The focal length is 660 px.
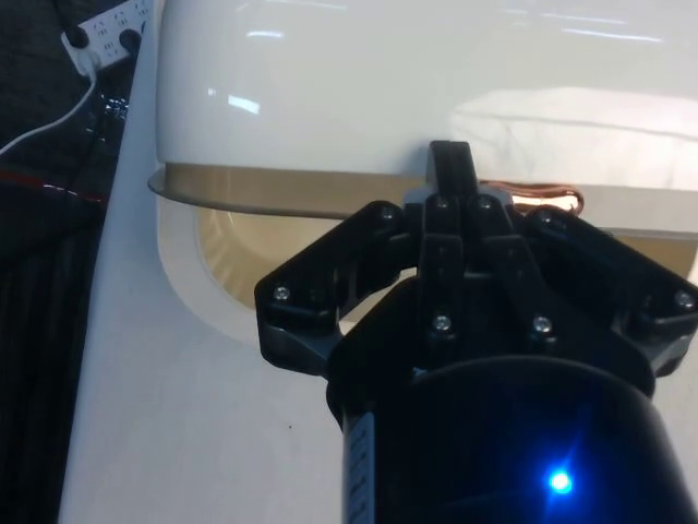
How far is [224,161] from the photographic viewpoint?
0.854 ft

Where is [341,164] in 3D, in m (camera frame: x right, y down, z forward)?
(-0.004, -0.045, 0.274)

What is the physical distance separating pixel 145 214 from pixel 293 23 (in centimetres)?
31.2

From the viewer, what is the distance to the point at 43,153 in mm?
1318

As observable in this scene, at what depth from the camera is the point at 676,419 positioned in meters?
0.59

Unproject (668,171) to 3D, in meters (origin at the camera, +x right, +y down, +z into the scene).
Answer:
(0.127, -0.041, 0.268)

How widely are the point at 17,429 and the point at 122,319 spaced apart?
3.077ft

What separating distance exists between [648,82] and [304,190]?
146mm

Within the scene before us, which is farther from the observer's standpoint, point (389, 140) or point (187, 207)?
point (187, 207)

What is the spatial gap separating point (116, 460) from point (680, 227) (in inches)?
19.23

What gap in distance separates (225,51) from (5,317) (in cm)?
119.2

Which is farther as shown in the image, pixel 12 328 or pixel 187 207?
pixel 12 328

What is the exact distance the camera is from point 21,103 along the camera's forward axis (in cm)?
130.7

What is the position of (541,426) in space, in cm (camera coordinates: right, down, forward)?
(3.1, 2.5, 11.0)

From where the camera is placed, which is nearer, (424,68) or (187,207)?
(424,68)

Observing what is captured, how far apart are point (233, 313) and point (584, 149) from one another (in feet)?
0.75

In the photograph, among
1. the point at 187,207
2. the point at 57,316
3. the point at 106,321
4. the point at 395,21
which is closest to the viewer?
the point at 395,21

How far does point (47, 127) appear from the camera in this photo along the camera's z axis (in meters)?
1.26

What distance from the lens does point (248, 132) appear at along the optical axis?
267 millimetres

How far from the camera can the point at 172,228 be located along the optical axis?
1.284 feet

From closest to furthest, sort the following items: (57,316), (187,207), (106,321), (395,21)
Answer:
1. (395,21)
2. (187,207)
3. (106,321)
4. (57,316)

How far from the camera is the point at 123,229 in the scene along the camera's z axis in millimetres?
537

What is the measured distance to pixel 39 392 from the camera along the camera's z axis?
1.31m
